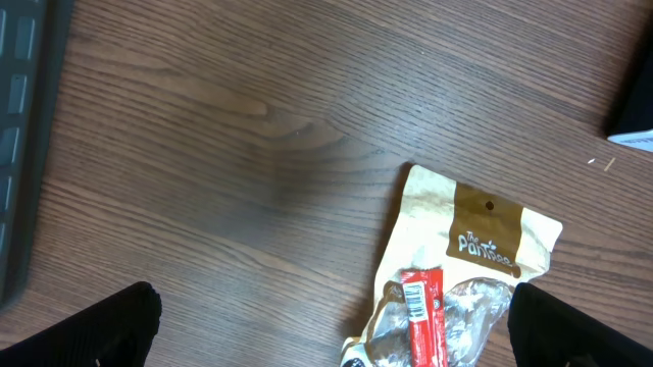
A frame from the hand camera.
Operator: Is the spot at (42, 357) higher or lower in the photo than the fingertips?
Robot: The spot at (42, 357) is lower in the photo.
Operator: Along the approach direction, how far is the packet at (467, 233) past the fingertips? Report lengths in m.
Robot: 0.149 m forward.
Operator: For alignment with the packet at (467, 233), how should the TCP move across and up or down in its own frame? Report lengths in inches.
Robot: Shift 4.4 in to the right and 3.1 in down.
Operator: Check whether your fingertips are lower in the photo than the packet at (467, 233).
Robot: Yes.
